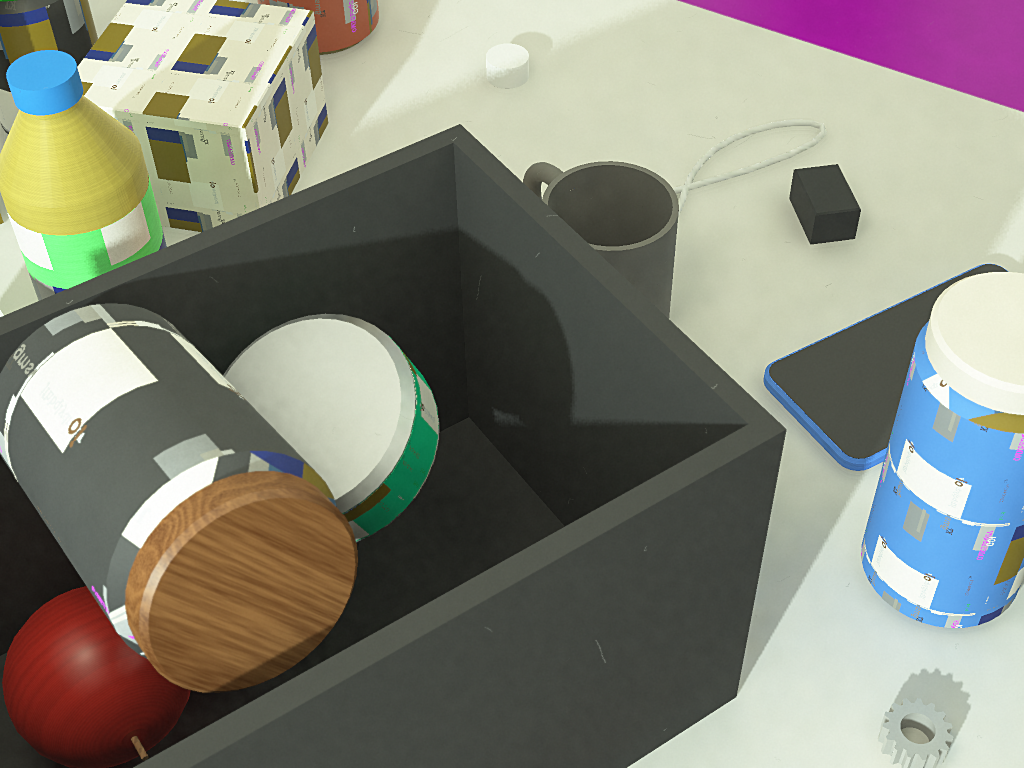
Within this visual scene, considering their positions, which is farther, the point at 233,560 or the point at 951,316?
the point at 951,316

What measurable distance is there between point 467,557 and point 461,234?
0.145 m

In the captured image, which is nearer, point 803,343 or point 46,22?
point 803,343

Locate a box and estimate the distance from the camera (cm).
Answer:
(212,101), 76.0 cm

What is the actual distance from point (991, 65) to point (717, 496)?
2142 millimetres

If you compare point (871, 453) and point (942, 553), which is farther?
point (871, 453)

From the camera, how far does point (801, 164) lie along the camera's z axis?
842mm

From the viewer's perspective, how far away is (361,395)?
1.756ft

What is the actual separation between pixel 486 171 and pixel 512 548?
17.8cm

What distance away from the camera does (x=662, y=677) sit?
1.808 feet

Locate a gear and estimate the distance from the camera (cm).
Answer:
[921,722], 59.2 cm

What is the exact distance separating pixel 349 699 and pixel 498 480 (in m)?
0.262

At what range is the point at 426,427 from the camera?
54.1 centimetres

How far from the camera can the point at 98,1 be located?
3.175ft

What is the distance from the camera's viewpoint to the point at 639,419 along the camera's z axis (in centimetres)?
55.3

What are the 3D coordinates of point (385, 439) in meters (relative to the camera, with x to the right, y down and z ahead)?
(-0.045, 0.020, 0.525)

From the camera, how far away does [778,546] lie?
25.96 inches

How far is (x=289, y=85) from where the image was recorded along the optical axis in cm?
79.9

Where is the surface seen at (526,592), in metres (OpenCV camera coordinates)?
(0.004, 0.064, 0.450)
